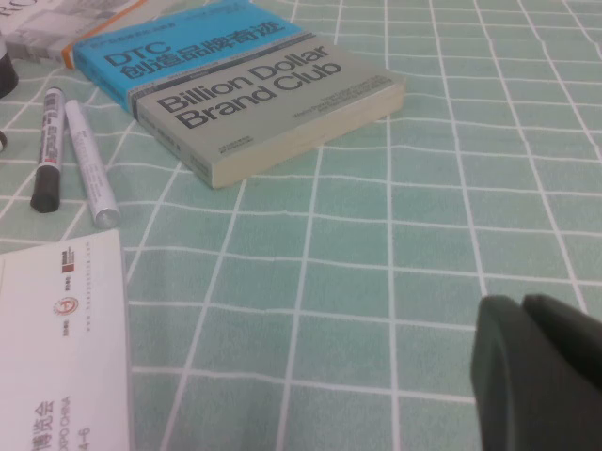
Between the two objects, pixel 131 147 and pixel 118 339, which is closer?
pixel 118 339

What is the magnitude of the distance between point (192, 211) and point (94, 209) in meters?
0.06

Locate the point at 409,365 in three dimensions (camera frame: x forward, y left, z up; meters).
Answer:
(0.259, -0.053, -0.061)

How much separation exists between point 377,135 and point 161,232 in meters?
0.17

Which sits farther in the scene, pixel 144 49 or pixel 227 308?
pixel 144 49

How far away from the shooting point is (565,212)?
34.2 centimetres

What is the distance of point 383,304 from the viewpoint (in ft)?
0.94

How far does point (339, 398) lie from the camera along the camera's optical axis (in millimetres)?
247

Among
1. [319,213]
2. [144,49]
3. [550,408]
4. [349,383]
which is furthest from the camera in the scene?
[144,49]

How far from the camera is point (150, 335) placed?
0.904 feet

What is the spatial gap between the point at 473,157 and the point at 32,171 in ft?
0.98

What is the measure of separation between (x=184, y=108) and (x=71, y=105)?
10.3 centimetres

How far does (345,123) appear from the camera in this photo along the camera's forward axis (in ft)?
1.33

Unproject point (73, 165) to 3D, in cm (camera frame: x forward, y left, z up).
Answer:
(39.1, 15.0, 4.5)

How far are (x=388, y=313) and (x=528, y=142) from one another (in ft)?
0.64

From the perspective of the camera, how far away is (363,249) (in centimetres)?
31.9

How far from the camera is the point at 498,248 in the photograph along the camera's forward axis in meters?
0.32

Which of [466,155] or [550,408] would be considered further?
[466,155]

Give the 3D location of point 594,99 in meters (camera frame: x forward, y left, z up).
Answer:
(0.449, -0.236, 0.104)

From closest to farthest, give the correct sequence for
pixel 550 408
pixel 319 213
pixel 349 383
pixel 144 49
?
pixel 550 408, pixel 349 383, pixel 319 213, pixel 144 49

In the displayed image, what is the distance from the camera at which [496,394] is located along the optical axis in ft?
0.25

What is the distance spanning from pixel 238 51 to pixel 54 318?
0.932ft

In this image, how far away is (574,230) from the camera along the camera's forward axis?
12.97 inches
